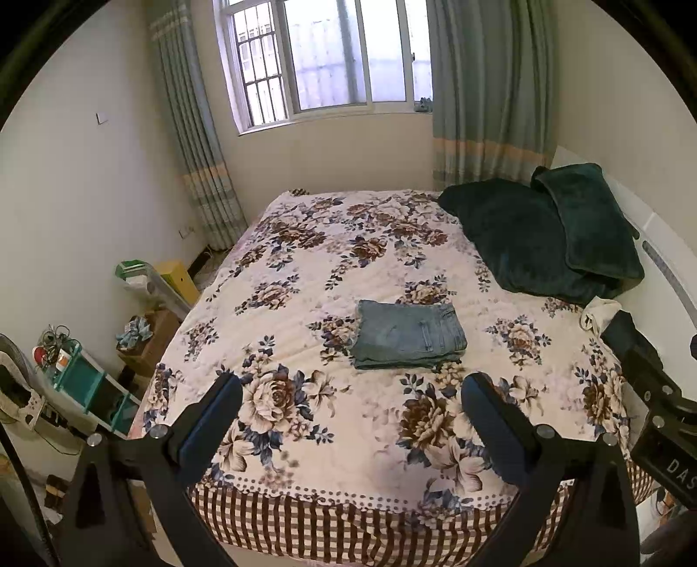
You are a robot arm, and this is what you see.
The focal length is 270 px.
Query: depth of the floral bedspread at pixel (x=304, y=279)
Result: Depth: 1072 mm.
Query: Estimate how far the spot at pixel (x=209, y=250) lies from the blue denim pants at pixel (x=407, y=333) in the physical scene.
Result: It comes to 2199 mm.
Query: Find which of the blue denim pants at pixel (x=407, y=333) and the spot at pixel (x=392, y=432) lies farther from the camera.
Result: The blue denim pants at pixel (x=407, y=333), by depth.
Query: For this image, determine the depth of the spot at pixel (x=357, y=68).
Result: Looks like 1371 mm.
